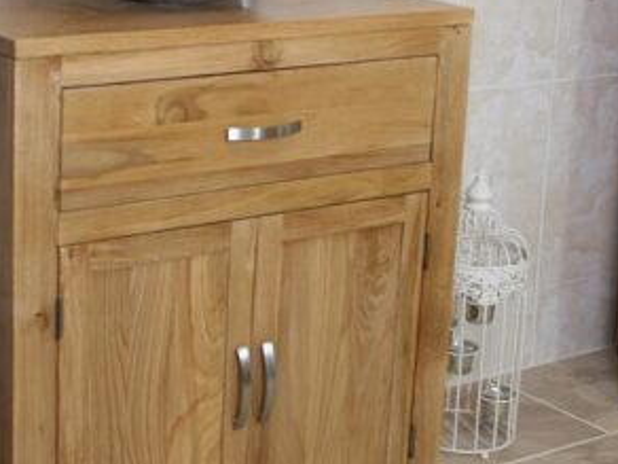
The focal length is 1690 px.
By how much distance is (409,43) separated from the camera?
230cm

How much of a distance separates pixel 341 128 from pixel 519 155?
992 millimetres

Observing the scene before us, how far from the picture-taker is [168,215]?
2.12 m

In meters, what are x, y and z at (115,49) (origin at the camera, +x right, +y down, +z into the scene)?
(-0.23, -0.22, 2.00)

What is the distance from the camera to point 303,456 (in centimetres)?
238

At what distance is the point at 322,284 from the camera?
7.61 ft

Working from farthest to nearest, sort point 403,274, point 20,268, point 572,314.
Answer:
point 572,314 → point 403,274 → point 20,268

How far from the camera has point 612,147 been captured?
10.9ft

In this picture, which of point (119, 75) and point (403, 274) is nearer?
point (119, 75)

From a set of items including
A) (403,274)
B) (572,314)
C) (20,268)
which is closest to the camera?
(20,268)

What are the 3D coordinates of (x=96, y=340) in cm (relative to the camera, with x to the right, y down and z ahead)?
(-27, 14, 211)

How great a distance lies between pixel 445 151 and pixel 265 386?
423 millimetres

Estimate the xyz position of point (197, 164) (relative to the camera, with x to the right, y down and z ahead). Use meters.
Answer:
(-0.14, -0.09, 2.12)

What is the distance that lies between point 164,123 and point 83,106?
117mm

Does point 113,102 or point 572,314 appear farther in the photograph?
point 572,314

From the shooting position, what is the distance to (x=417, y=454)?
251cm

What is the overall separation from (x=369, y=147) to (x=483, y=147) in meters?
0.86

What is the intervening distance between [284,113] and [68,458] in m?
0.52

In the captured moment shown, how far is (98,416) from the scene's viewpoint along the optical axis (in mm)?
2144

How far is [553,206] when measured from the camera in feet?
10.7

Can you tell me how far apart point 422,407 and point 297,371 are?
0.25 metres

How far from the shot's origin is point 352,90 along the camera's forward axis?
2252mm
